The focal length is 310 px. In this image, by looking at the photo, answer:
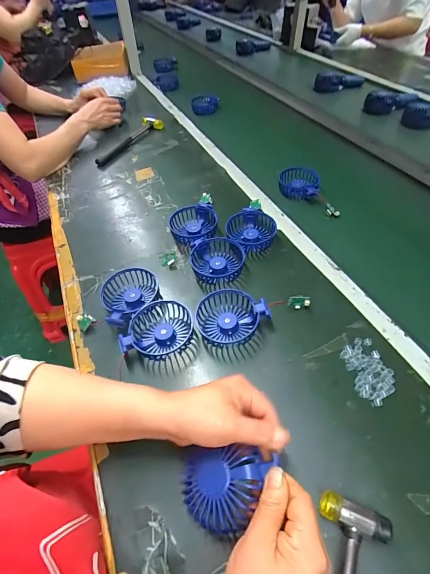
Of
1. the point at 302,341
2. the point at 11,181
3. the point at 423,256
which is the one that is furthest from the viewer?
the point at 11,181

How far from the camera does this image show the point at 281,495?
0.267m

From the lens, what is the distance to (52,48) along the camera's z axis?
42.28 inches

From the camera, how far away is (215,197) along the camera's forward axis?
2.314 feet

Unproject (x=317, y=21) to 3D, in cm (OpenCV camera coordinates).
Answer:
(44.1, -114.1, 131.4)

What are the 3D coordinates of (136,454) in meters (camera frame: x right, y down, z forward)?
(-0.092, 0.198, 0.361)

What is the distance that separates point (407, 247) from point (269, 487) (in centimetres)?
68.4

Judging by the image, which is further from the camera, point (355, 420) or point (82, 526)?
point (355, 420)

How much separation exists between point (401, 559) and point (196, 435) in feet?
0.737

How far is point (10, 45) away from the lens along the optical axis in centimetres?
113.3

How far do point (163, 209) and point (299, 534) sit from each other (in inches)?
22.10

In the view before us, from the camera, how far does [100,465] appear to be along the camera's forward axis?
35.2cm

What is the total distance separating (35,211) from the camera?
32.29 inches

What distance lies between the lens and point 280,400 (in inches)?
15.20

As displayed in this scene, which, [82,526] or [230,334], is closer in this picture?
[82,526]

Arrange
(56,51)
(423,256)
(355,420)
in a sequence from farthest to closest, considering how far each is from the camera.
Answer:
(56,51) → (423,256) → (355,420)

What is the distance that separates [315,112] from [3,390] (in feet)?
3.605

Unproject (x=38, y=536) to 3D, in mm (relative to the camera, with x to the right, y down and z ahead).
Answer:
(-143, 203, 249)

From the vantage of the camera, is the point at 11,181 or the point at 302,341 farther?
the point at 11,181

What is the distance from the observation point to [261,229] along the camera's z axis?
0.567 meters

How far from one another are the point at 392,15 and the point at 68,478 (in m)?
1.793

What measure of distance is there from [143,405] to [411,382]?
1.049 feet

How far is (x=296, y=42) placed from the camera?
1351 mm
